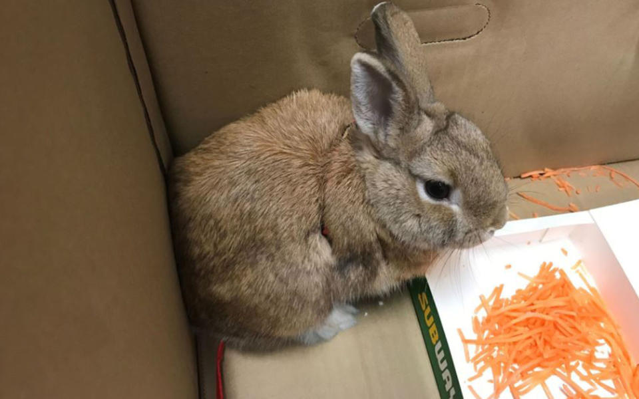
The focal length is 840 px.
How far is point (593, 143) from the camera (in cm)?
59.0
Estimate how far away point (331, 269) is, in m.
0.471
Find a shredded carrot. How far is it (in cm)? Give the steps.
Location: (544, 203)
Edge pixels: (517, 194), (572, 211)
Span in pixels = √((572 - 517)² + (211 - 194)²) = 58 px
Physical span ≈ 4.0 cm
Distance from the camera = focal length · physical span / span in pixels = 840 · 4.0 / 58 = 57.9 cm
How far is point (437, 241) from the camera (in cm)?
45.2
